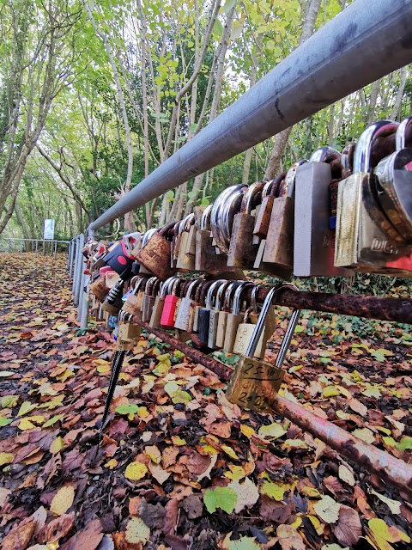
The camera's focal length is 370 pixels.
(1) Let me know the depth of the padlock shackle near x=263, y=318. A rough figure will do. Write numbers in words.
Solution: two hundred eighty-seven millimetres
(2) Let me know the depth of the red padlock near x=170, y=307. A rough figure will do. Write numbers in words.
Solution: four hundred twenty-six millimetres
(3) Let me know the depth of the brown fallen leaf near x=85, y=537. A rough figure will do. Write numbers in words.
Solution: four hundred sixty millimetres
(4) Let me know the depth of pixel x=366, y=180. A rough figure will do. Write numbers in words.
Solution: one hundred ninety-six millimetres
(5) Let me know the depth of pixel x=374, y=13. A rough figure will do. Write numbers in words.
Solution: one hundred seventy-four millimetres
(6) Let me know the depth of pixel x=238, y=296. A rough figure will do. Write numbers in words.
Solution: three hundred forty-one millimetres
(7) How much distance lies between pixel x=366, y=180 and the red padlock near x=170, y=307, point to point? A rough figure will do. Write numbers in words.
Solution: two hundred seventy-five millimetres
